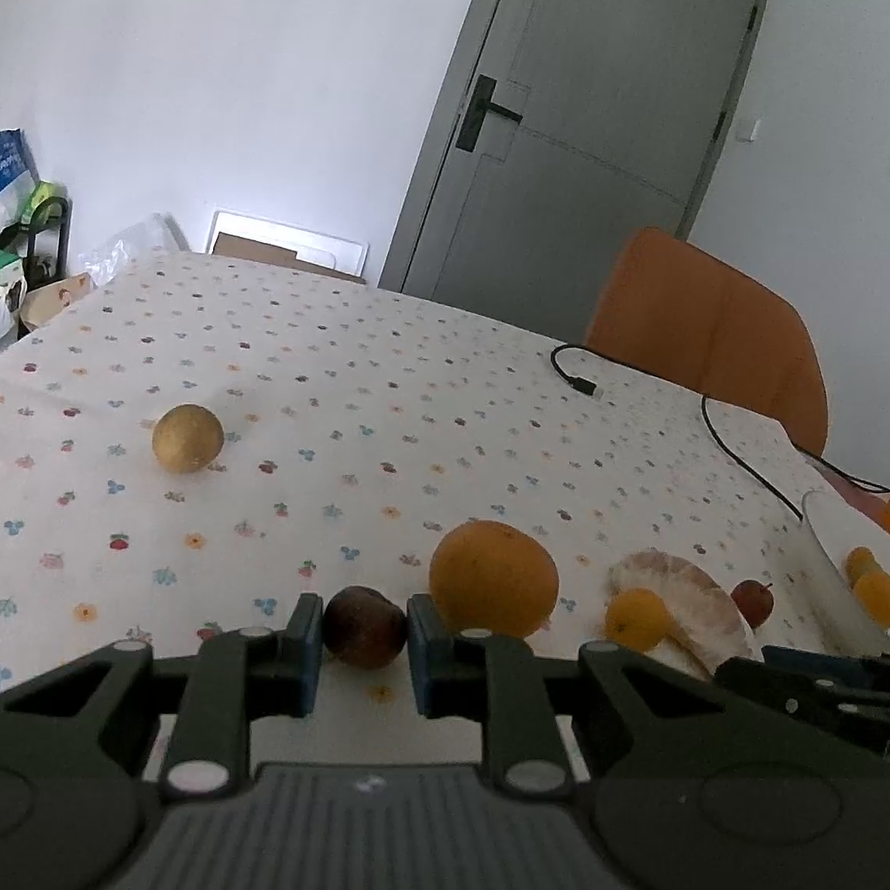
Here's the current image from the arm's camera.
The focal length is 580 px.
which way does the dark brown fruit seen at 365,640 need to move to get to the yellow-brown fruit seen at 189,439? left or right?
Left
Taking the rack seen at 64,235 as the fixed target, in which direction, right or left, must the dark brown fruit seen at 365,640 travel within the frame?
Left
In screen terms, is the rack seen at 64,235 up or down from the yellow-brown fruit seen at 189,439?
Up
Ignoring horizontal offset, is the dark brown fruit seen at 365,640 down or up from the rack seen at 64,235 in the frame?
Down
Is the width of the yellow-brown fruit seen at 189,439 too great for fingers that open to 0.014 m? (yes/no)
Yes
